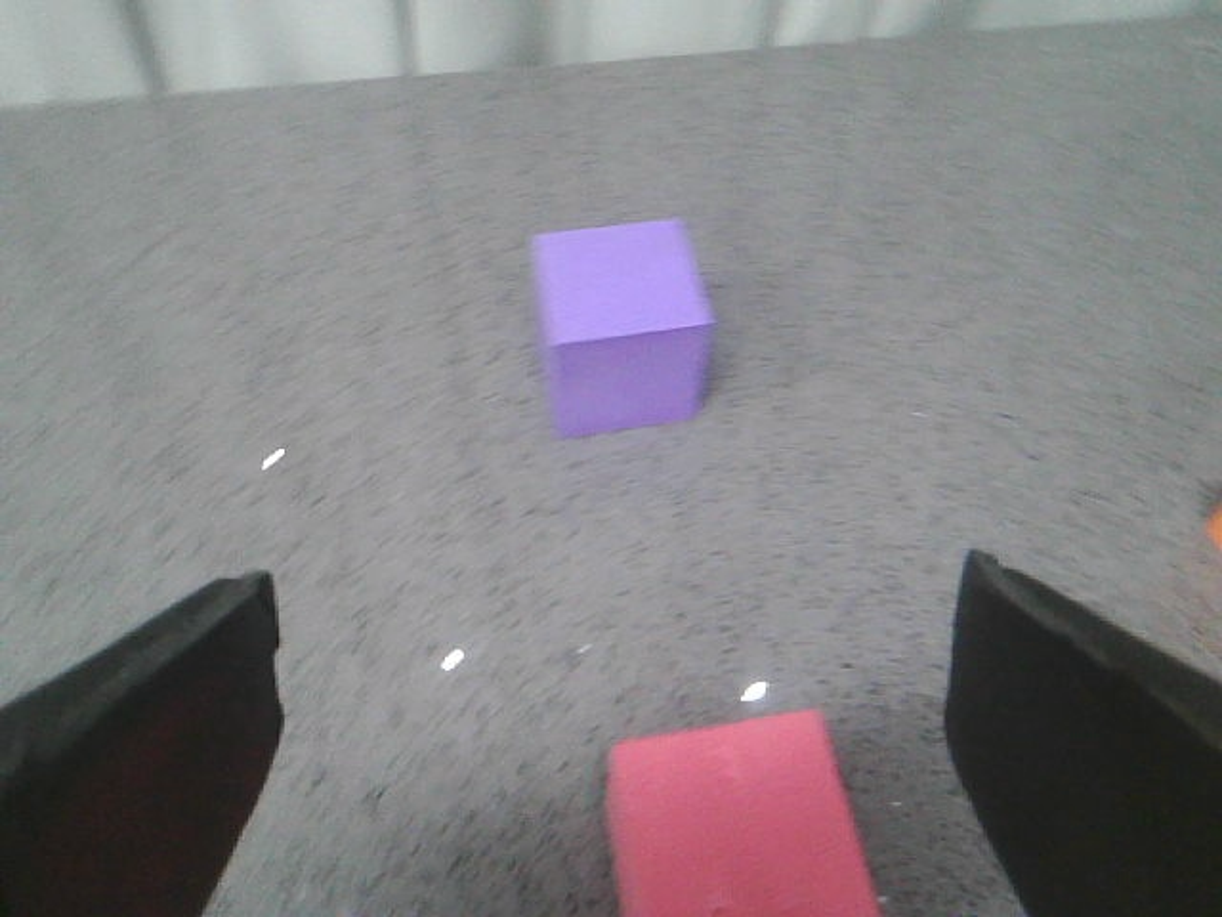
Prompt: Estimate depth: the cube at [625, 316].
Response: 0.356 m

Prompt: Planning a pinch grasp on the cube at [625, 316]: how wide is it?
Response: 0.064 m

